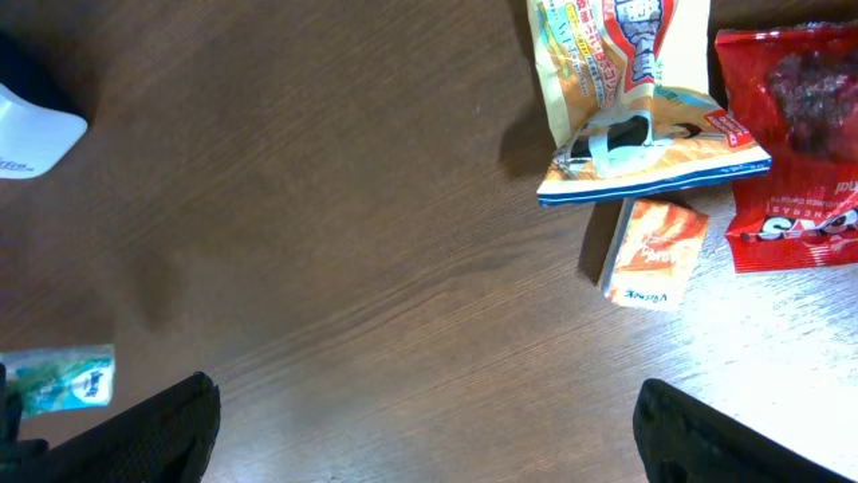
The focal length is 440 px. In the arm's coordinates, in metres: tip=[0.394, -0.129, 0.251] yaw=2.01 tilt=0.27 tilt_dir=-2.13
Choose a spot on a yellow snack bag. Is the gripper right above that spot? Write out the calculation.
Yellow snack bag: at (650, 140)
Going straight down, the gripper lands at: (476, 221)
Offset right in the image ≈ 0.103 m
Offset up in the image ≈ 0.061 m
Image right, in the arm's axes = (cos(yaw), sin(yaw)) = (cos(2.01), sin(2.01)) = (-0.425, 0.905)
Image up, in the arm's axes = (-sin(yaw), cos(yaw)) = (-0.905, -0.425)
Move = offset right × image right + offset up × image up = 0.103 × (-0.425, 0.905) + 0.061 × (-0.905, -0.425) = (-0.099, 0.067) m
Goal = tip + move = (0.394, -0.129) + (-0.099, 0.067) = (0.295, -0.062) m
Distance to move = √((-0.099)² + 0.067²) = 0.120 m
Lined up (within 0.02 m)? 0.120 ≥ 0.02, so no
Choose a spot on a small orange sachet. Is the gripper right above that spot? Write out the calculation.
Small orange sachet: at (660, 235)
Going straight down, the gripper lands at: (476, 221)
Offset right in the image ≈ 0.128 m
Offset up in the image ≈ -0.002 m
Image right, in the arm's axes = (cos(yaw), sin(yaw)) = (cos(2.01), sin(2.01)) = (-0.425, 0.905)
Image up, in the arm's axes = (-sin(yaw), cos(yaw)) = (-0.905, -0.425)
Move = offset right × image right + offset up × image up = 0.128 × (-0.425, 0.905) + (-0.002) × (-0.905, -0.425) = (-0.053, 0.117) m
Goal = tip + move = (0.394, -0.129) + (-0.053, 0.117) = (0.341, -0.012) m
Distance to move = √((-0.053)² + 0.117²) = 0.128 m
Lined up (within 0.02 m)? 0.128 ≥ 0.02, so no
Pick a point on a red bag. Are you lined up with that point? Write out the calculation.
Red bag: at (791, 66)
Going straight down, the gripper lands at: (476, 221)
Offset right in the image ≈ 0.190 m
Offset up in the image ≈ 0.106 m
Image right, in the arm's axes = (cos(yaw), sin(yaw)) = (cos(2.01), sin(2.01)) = (-0.425, 0.905)
Image up, in the arm's axes = (-sin(yaw), cos(yaw)) = (-0.905, -0.425)
Move = offset right × image right + offset up × image up = 0.190 × (-0.425, 0.905) + 0.106 × (-0.905, -0.425) = (-0.177, 0.127) m
Goal = tip + move = (0.394, -0.129) + (-0.177, 0.127) = (0.217, -0.002) m
Distance to move = √((-0.177)² + 0.127²) = 0.218 m
Lined up (within 0.02 m)? 0.218 ≥ 0.02, so no
